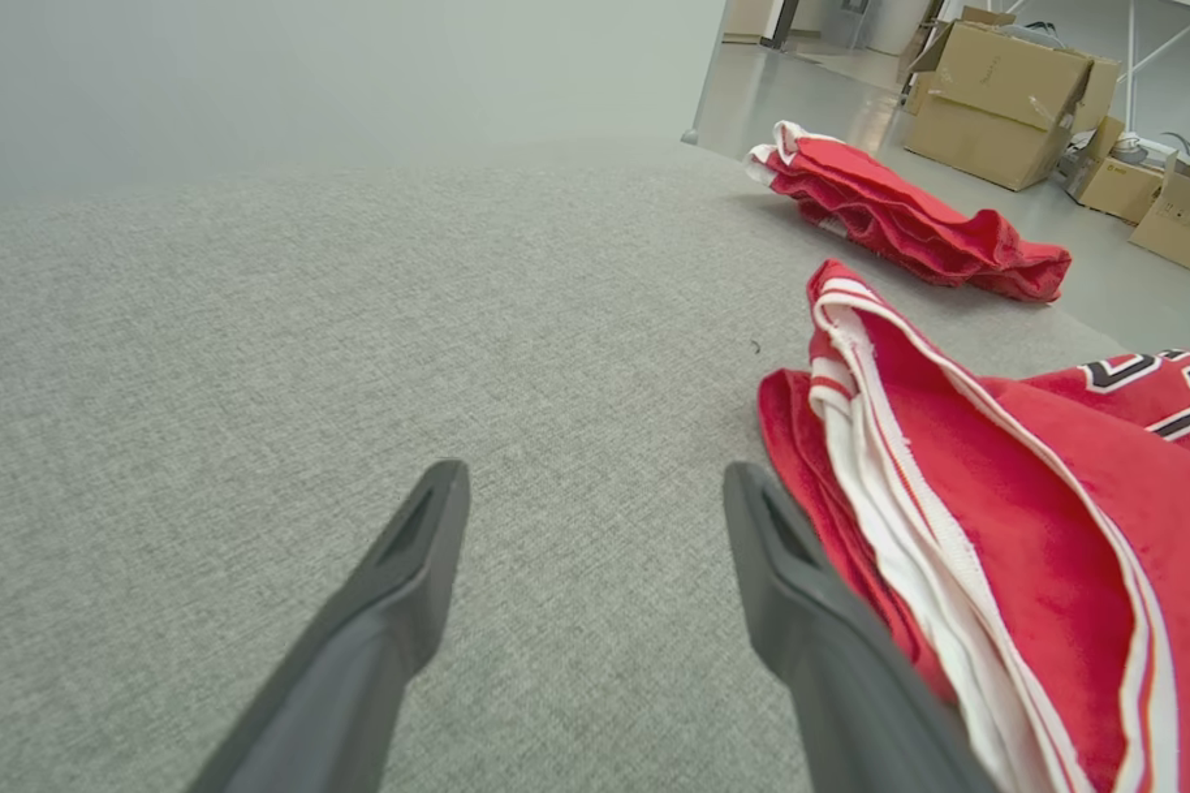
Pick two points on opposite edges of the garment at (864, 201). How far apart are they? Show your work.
Actual size ≈ 20.5 cm
Edge pixels: (751, 150), (1059, 291)
Size in the image = sqrt((1059 - 751)^2 + (291 - 150)^2) = 339 px
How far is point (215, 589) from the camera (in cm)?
13.2
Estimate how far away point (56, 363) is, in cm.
17.2
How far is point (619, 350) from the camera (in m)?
0.24
